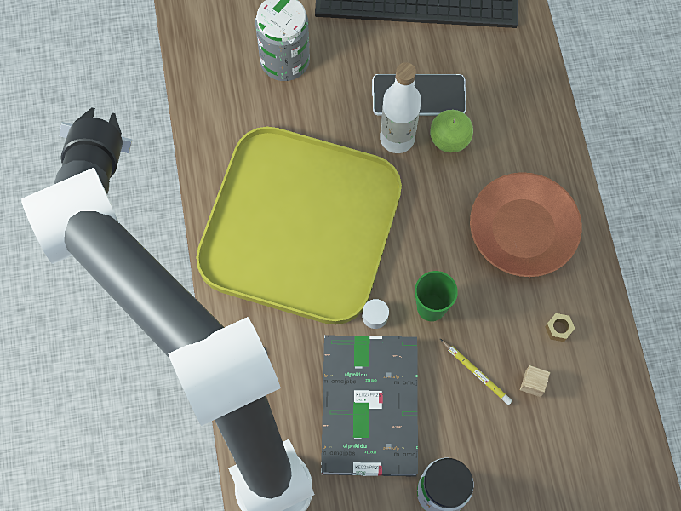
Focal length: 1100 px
<question>what depth is the block at pixel (535, 381) at
Measure in metres.</question>
<answer>Roughly 1.71 m.</answer>
<question>How far would I have to move to get from the pen at pixel (477, 373) to the jar at pixel (283, 38) in a straight line? Measure in metres.</question>
<answer>Roughly 0.62 m.</answer>
<question>Is the jar at pixel (283, 38) more distant from the camera than 0.9 m? Return a boolean.</question>
<answer>True</answer>
<question>How far into the scene is the cylinder at pixel (375, 313), counting from the camera? Measure in metres.</question>
<answer>Roughly 1.75 m.</answer>
<question>Taking the spot at pixel (84, 161) as the reference, how far behind it is the spot at pixel (443, 358) in depth? Measure in metres.</question>
<answer>Roughly 0.36 m.</answer>
<question>Need depth of the pen at pixel (477, 373) from the camera. Measure in metres.</question>
<answer>Roughly 1.74 m.</answer>
